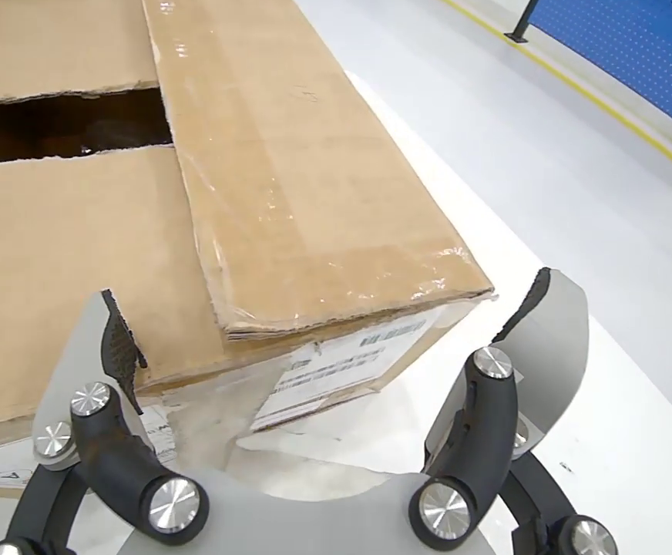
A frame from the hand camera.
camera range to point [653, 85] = 2.09 meters
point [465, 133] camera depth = 1.74 meters
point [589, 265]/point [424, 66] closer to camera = point [589, 265]
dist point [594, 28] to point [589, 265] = 1.87 meters
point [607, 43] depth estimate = 2.19 meters
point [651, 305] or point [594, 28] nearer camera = point [651, 305]
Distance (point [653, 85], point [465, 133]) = 1.42 meters
